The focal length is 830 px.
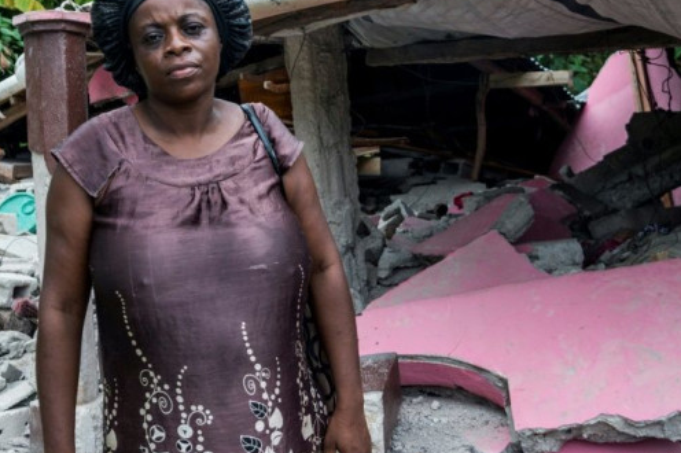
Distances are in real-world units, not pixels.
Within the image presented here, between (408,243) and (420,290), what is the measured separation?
2165mm

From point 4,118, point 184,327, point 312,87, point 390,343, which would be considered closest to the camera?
point 184,327

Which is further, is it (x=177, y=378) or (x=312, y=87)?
(x=312, y=87)

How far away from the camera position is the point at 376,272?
615cm

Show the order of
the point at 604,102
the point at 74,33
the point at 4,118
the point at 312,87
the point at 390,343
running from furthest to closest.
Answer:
the point at 604,102 > the point at 4,118 > the point at 312,87 > the point at 390,343 > the point at 74,33

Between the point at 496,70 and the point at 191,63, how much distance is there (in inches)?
310

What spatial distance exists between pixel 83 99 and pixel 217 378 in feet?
7.00

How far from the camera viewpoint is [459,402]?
3.96 meters

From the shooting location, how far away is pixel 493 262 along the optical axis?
16.4 ft

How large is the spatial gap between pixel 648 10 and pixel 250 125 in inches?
99.5

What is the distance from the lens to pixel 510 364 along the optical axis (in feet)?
11.9

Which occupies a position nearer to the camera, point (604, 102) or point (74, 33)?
point (74, 33)

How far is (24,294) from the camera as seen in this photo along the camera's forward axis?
5.67m

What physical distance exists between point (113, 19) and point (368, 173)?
8.97 metres

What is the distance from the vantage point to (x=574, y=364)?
3494mm

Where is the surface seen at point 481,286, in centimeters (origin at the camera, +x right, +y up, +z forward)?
(82, -35, 480)

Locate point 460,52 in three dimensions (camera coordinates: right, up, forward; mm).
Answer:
(807, 1167, 5522)

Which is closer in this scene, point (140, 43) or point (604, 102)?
point (140, 43)

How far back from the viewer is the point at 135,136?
168cm

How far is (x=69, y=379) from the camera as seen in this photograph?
170 centimetres

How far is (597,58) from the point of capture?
13374 mm

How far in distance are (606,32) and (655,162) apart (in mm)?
1927

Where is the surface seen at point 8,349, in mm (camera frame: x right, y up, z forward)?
(-1992, -737, 5187)
